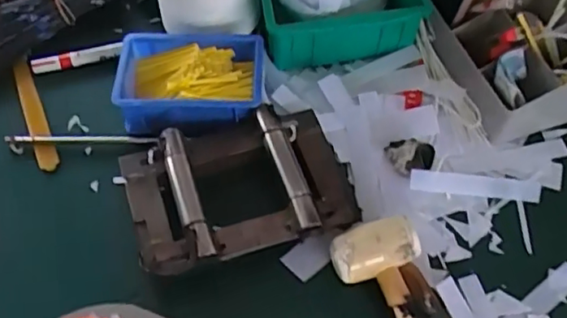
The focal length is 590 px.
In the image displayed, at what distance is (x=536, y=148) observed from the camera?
61.0 centimetres

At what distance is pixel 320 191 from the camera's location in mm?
547

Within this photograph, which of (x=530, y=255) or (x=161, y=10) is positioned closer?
(x=530, y=255)

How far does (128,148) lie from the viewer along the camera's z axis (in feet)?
1.95

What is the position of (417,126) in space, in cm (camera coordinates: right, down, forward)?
(13.8, -3.3, 60.7)

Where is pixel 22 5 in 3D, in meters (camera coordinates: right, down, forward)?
(-0.295, -0.174, 0.666)

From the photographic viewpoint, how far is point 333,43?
632mm

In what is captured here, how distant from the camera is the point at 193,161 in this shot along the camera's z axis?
0.57 meters

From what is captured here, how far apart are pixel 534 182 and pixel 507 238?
0.07 meters

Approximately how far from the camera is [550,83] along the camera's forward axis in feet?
1.84

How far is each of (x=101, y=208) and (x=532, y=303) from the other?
0.42 m

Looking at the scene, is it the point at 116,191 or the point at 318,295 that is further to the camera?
the point at 116,191

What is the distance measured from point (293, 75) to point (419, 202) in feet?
0.67

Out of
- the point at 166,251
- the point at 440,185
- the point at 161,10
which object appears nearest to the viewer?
the point at 166,251

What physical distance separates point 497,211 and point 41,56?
0.51 meters

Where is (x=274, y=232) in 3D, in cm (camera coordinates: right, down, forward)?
(-0.8, 6.5, 52.4)

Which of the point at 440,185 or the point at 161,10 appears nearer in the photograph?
the point at 440,185

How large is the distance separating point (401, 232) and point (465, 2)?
264 millimetres

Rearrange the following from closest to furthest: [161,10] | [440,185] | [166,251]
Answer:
[166,251]
[440,185]
[161,10]

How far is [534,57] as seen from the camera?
58.2cm

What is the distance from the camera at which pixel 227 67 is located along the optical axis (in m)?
0.62

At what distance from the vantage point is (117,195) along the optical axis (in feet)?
1.93

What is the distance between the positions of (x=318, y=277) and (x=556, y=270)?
0.714 feet
